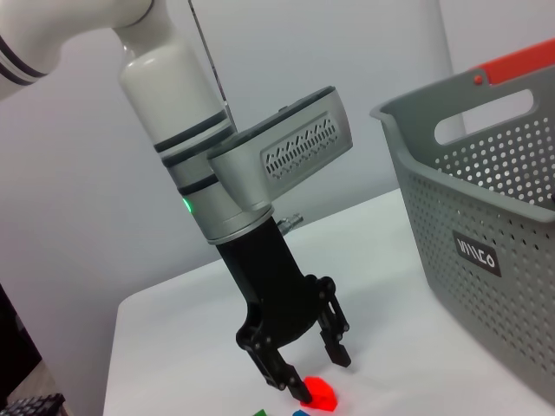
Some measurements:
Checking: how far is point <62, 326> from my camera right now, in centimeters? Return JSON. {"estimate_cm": 82.9}
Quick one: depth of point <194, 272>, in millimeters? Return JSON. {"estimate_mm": 803}
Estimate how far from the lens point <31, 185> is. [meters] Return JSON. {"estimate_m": 0.759}
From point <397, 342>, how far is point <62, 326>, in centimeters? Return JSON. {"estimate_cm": 57.1}
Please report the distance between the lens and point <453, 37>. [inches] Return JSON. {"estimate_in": 31.6}
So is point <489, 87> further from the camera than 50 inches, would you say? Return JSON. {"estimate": false}
